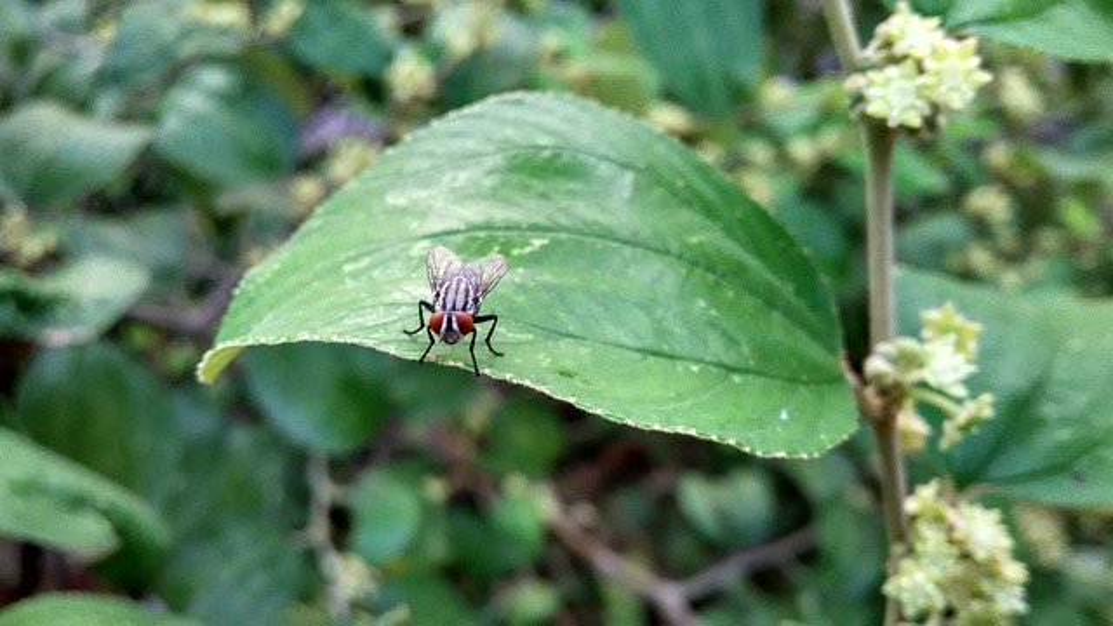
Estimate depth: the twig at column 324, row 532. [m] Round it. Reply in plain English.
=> Seen from the camera, the twig at column 324, row 532 lies at a depth of 0.27m.
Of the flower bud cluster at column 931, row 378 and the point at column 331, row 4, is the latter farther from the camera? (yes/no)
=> Yes
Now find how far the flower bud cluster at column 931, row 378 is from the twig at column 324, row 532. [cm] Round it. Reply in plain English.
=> The estimated distance from the flower bud cluster at column 931, row 378 to the twig at column 324, row 532 is 16cm.
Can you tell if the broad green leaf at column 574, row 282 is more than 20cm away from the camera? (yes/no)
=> No
